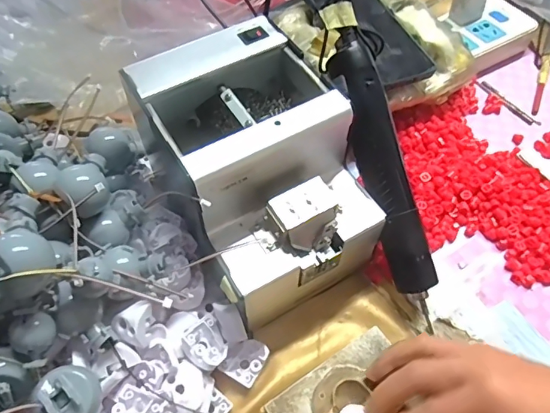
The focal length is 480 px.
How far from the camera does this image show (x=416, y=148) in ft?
1.595

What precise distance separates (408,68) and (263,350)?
0.992ft

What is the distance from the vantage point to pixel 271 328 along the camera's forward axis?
1.265 ft

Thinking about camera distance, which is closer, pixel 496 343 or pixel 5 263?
pixel 5 263

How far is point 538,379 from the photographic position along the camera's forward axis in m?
0.281

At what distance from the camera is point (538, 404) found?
26.9 centimetres

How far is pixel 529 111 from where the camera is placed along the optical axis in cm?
53.3

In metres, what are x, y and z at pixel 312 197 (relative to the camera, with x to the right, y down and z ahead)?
(0.026, -0.006, 0.337)

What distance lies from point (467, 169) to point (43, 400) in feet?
1.307

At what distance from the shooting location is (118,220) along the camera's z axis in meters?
0.347

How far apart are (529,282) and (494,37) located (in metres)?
0.308

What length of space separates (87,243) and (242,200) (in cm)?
11.3

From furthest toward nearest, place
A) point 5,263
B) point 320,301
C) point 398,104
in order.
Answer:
1. point 398,104
2. point 320,301
3. point 5,263

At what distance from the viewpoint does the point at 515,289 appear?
40.9cm

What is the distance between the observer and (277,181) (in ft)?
1.189

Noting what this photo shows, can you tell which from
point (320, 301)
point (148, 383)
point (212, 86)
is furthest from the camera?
point (320, 301)

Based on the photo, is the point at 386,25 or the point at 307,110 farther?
the point at 386,25

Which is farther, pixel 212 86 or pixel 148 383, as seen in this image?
pixel 212 86

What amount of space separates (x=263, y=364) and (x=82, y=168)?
19.6 cm

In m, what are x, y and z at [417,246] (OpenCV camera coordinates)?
(0.111, 0.031, 0.373)

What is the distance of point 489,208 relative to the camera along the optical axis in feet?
1.454

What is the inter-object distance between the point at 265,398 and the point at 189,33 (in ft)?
1.211

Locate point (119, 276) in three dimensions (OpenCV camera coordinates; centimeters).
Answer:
(-10.1, 4.5, 30.8)
